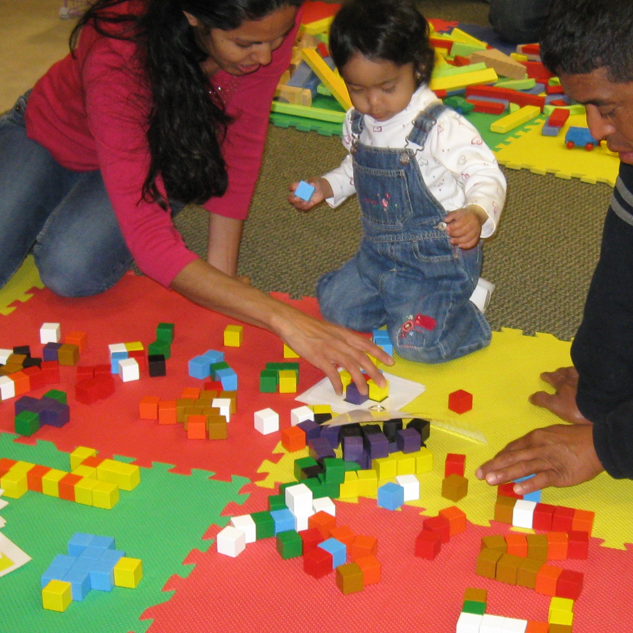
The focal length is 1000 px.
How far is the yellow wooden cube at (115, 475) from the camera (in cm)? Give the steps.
Edges: (96, 469), (140, 479)
True size ~ 7.7 cm
Size in pixels = sqrt((140 - 96)**2 + (479 - 469)**2) = 45 px
Distance from the camera = focal length * true size / size in pixels = 1000 * 7.7 / 45 = 171.1 cm
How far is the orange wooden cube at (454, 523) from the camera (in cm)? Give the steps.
Edges: (448, 507), (461, 532)
True size ~ 4.8 cm
Size in pixels = sqrt((461 - 448)**2 + (532 - 507)**2) = 28 px
Distance from the camera = focal length * true size / size in pixels = 1000 * 4.8 / 28 = 171.4 cm
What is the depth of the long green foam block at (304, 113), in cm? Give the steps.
Edges: (271, 106), (344, 118)
True size ~ 26.1 cm
Size in pixels = sqrt((344 - 271)**2 + (118 - 106)**2) = 74 px
Distance from the camera = focal length * true size / size in pixels = 1000 * 26.1 / 74 = 352.7 cm
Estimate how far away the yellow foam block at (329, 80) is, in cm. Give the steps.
Edges: (303, 48), (352, 107)
True size ~ 27.2 cm
Size in pixels = sqrt((352 - 303)**2 + (107 - 48)**2) = 77 px
Distance from the camera = focal length * true size / size in pixels = 1000 * 27.2 / 77 = 353.2 cm
